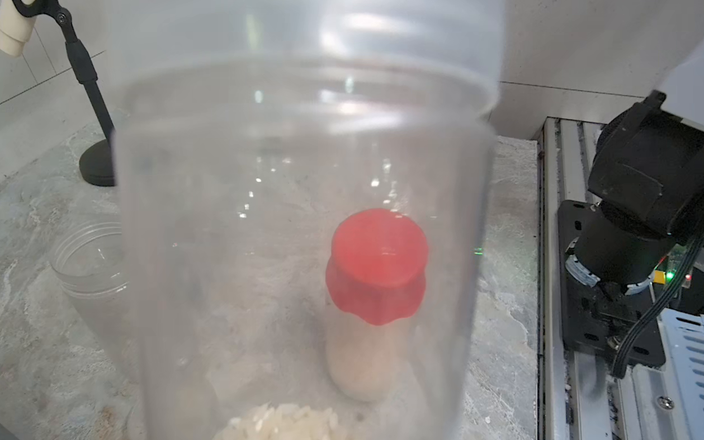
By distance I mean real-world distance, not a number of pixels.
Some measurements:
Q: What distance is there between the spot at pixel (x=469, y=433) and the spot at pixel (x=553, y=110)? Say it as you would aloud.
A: fifty-three centimetres
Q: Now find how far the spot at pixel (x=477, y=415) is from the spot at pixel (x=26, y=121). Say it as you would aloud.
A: seventy-one centimetres
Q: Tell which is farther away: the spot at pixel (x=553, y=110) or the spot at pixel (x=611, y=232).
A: the spot at pixel (x=553, y=110)
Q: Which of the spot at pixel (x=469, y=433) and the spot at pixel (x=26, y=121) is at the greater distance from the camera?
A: the spot at pixel (x=26, y=121)
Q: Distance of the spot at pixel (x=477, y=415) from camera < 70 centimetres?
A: yes
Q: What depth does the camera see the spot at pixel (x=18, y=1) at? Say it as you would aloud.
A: thirty-eight centimetres
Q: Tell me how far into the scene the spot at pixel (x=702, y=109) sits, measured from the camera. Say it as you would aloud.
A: twenty-nine centimetres
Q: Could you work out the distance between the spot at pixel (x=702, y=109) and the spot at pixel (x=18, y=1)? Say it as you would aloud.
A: sixty-one centimetres
